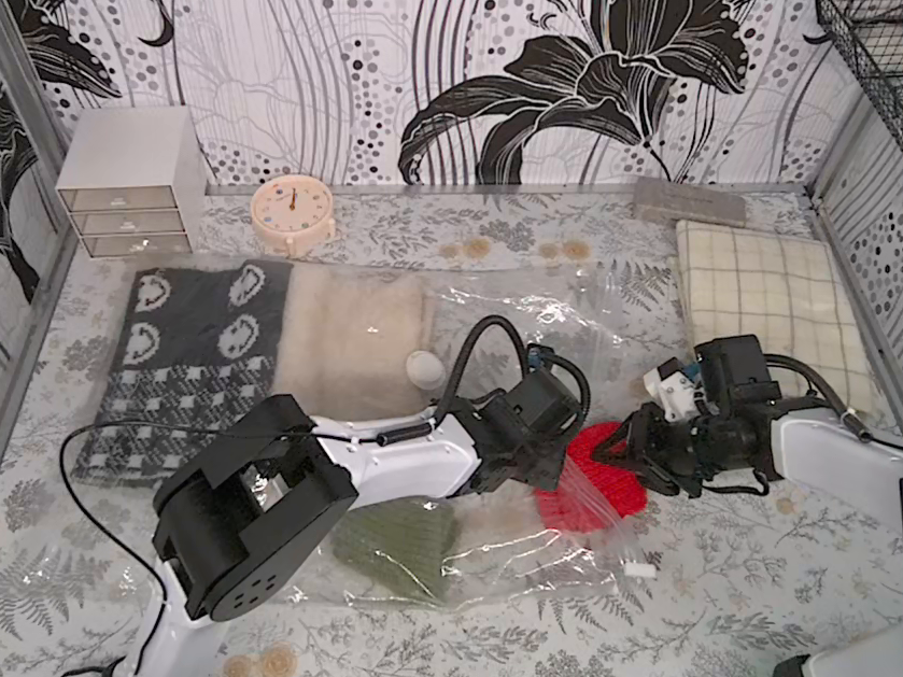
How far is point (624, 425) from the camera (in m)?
0.87
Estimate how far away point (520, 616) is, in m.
0.83
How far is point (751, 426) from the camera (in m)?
0.70
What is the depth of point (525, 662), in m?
0.81
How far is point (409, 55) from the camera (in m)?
1.10
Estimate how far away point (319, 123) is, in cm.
118.3
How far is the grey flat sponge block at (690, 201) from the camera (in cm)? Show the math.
Edges: (633, 195), (747, 207)
True size ≈ 17.0 cm
Size in the image = √((747 − 633)² + (207 − 195)²) = 115 px
Focal length ≈ 790 px
Distance from the camera = focal length × true size ÷ size in the image = 790 × 17.0 ÷ 115 = 116.8 cm
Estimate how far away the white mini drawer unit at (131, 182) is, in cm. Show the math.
Edges: (128, 108), (134, 255)
True size ≈ 21.5 cm
Size in the image = √((134 − 128)² + (255 − 108)²) = 147 px
Distance from the camera = focal length × true size ÷ size in the image = 790 × 21.5 ÷ 147 = 115.5 cm
